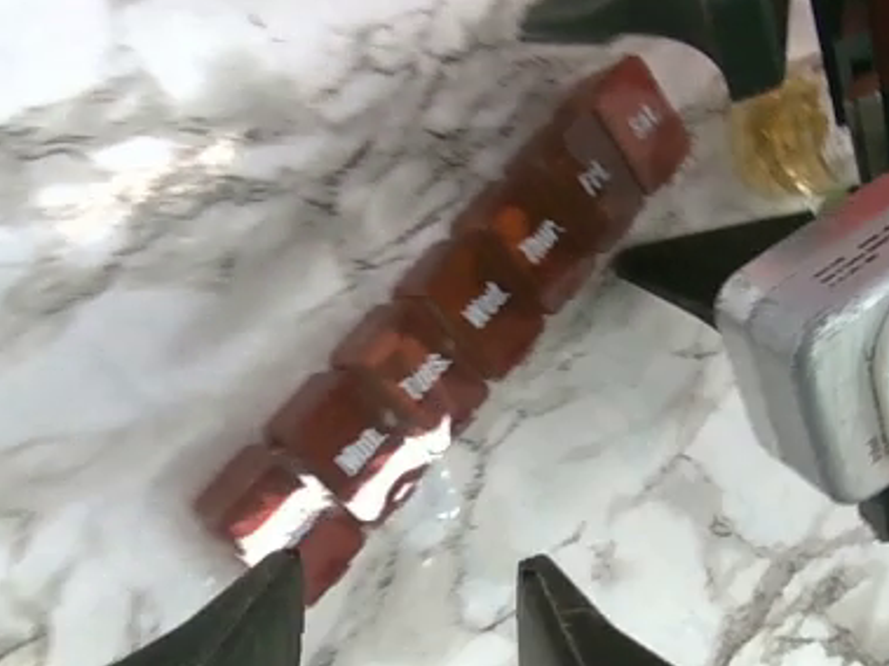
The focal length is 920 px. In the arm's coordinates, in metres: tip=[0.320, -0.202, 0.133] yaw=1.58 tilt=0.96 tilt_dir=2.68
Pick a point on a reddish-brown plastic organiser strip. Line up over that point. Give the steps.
Reddish-brown plastic organiser strip: pixel (360, 432)
Going straight down, the gripper lands at: (205, 512)
Error right in the image: about 0.039 m
Error up in the image: about 0.020 m
Image right, in the arm's axes = (cos(yaw), sin(yaw)) = (cos(1.58), sin(1.58)) = (-0.009, 1.000)
Image up, in the arm's axes = (-sin(yaw), cos(yaw)) = (-1.000, -0.009)
Move = error right * image right + error up * image up = 0.039 * (-0.009, 1.000) + 0.020 * (-1.000, -0.009) = (-0.020, 0.039) m
Target = tip + move = (0.320, -0.202) + (-0.020, 0.039) = (0.300, -0.163) m
Length of the move = sqrt((-0.020)^2 + 0.039^2) = 0.044 m
Already lined up (within 0.02 m)? 0.044 >= 0.02, so no
